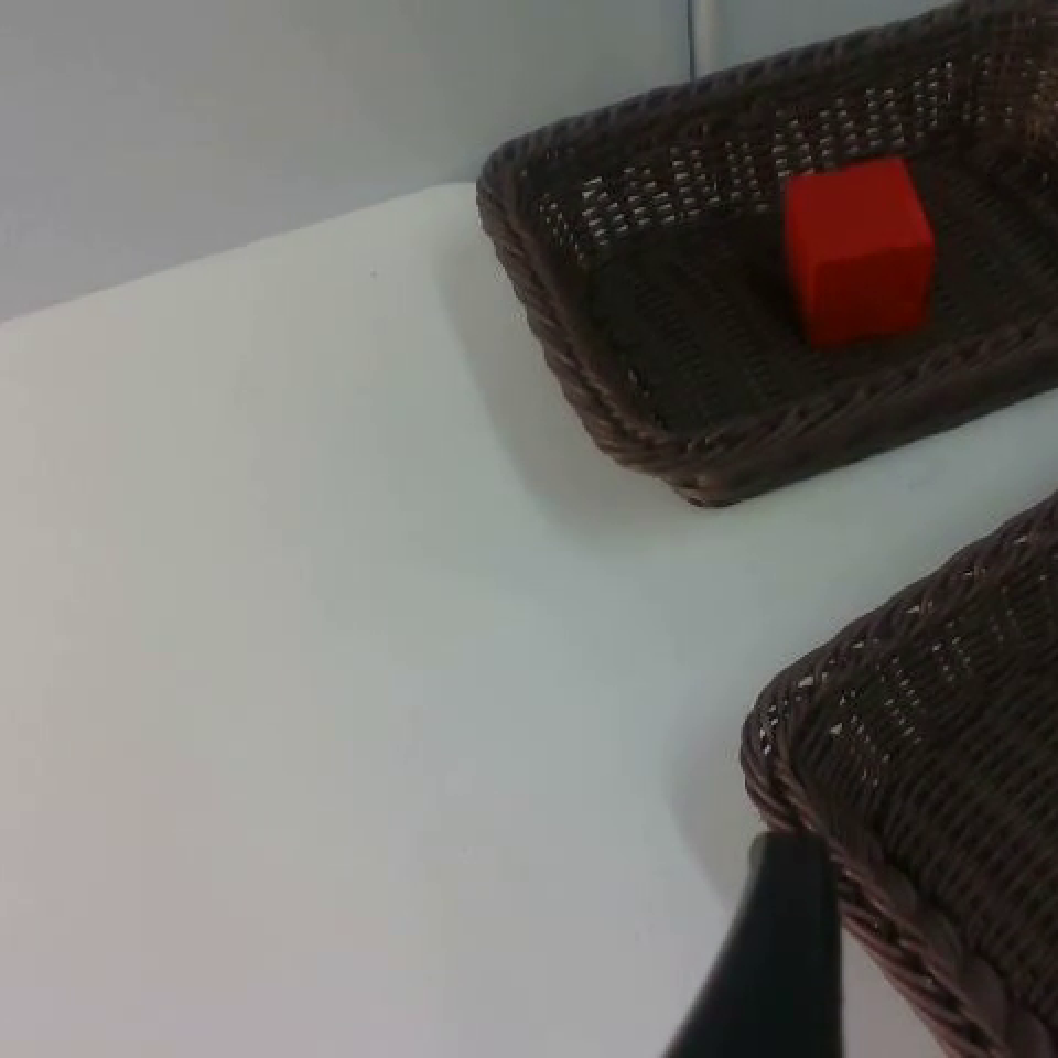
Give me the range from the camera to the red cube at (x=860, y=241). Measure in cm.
52.8 centimeters
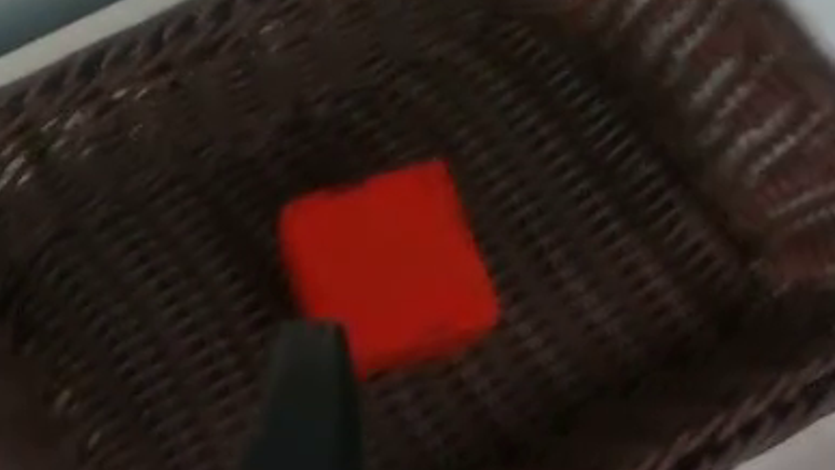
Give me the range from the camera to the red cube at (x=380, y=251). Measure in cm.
38.1 centimeters
